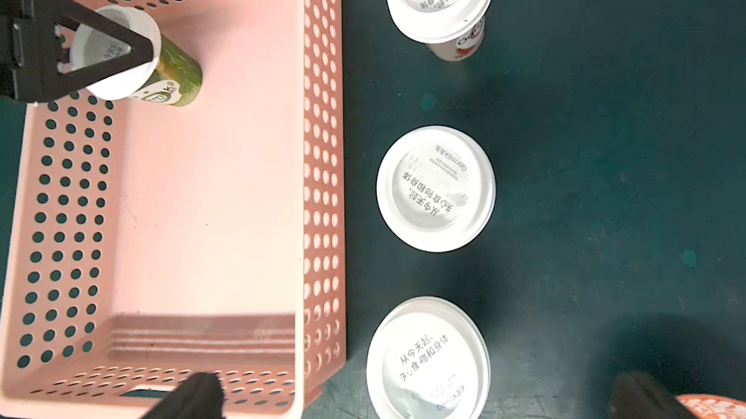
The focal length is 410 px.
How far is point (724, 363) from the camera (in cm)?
25.7
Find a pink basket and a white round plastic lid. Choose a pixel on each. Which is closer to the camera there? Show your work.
Pink basket: pixel (177, 258), depth ≈ 37.0 cm
White round plastic lid: pixel (435, 175), depth ≈ 25.0 cm
Depths: 25.0 < 37.0
Closer to the camera: white round plastic lid
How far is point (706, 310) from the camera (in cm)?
26.4
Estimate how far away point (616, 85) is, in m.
0.30
